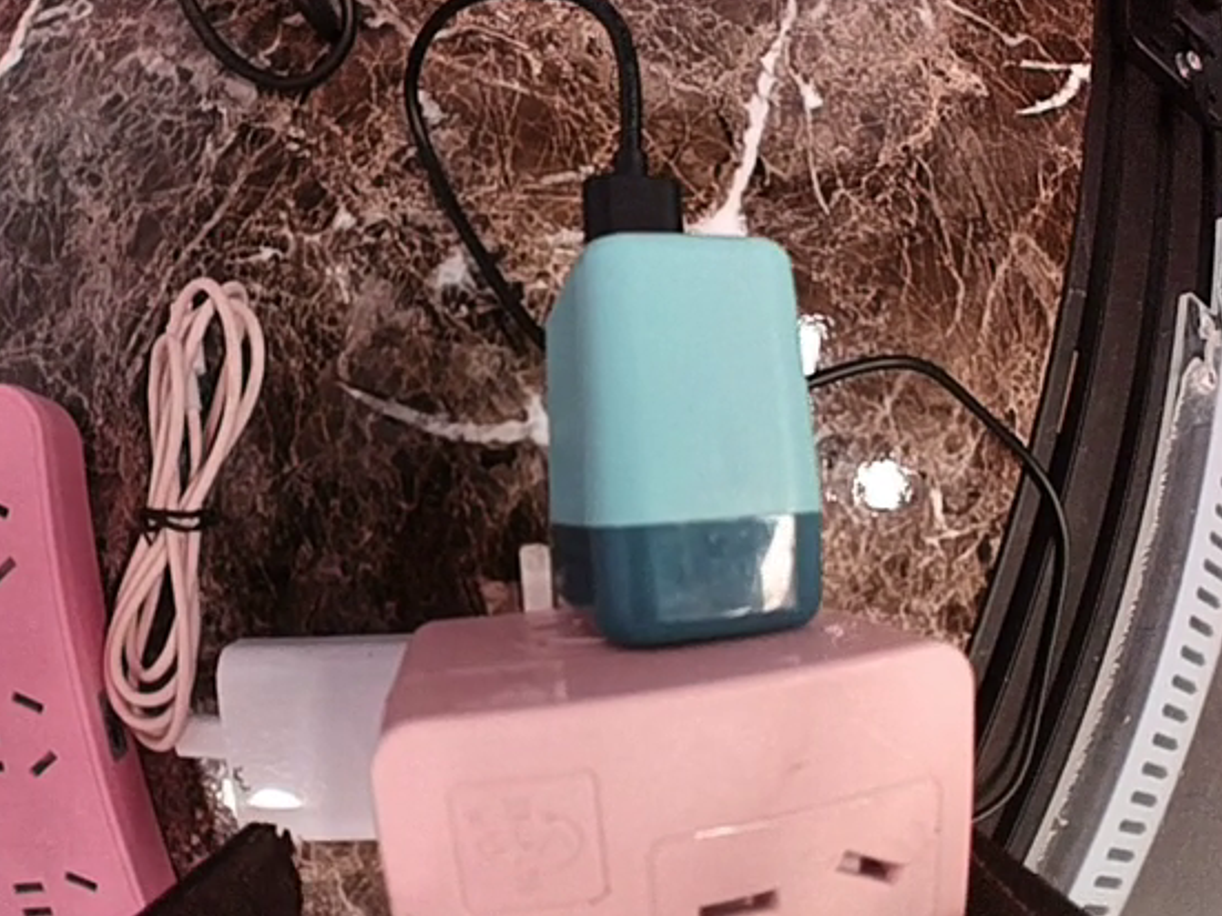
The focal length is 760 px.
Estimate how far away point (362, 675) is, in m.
0.141
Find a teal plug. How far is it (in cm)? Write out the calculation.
Pixel: (686, 489)
Endpoints: (666, 234), (695, 639)
Size in the image = √((695 - 666)² + (639 - 234)²) = 406 px
True size ≈ 4.3 cm
Depth = focal length · true size / size in the image = 760 · 4.3 / 406 = 8.0 cm
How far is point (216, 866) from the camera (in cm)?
7.1
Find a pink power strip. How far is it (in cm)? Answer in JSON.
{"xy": [34, 850], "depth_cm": 12.1}
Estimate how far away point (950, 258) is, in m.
0.201
